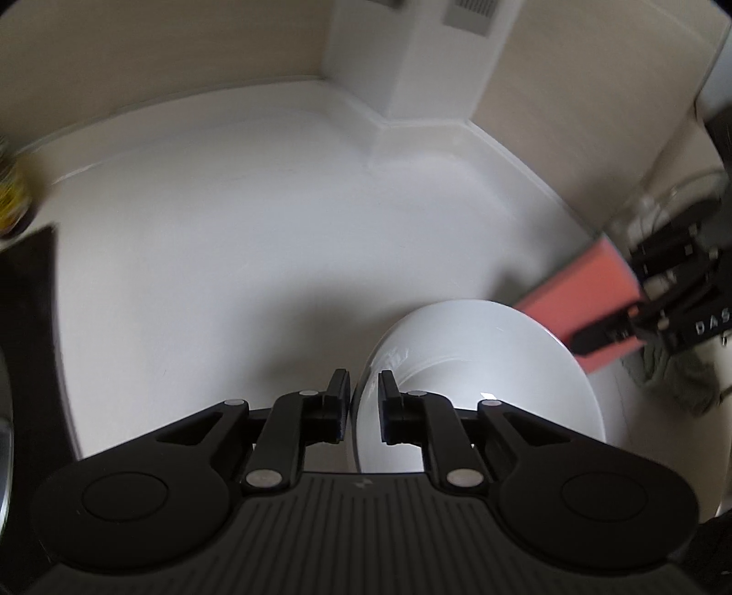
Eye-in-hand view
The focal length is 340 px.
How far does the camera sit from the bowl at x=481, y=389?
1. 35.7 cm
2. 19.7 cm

2. 19.7 cm

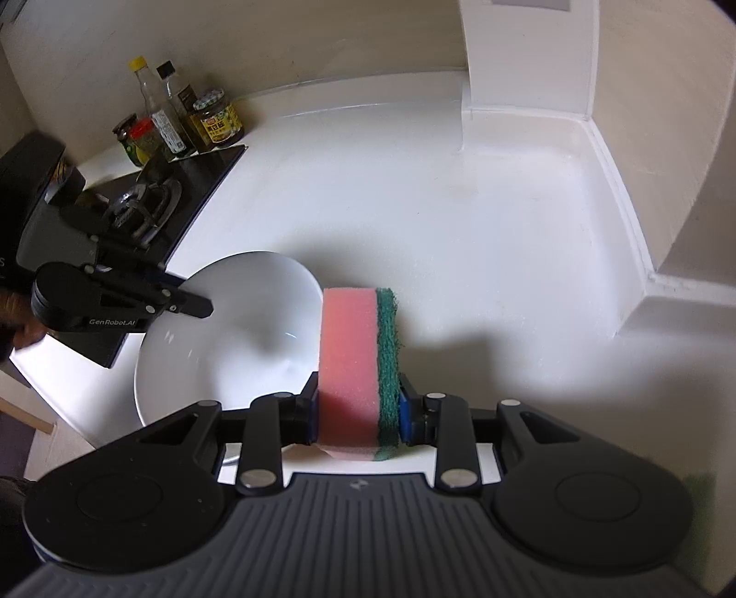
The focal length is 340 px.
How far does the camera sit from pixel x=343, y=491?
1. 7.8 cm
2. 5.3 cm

2. 5.3 cm

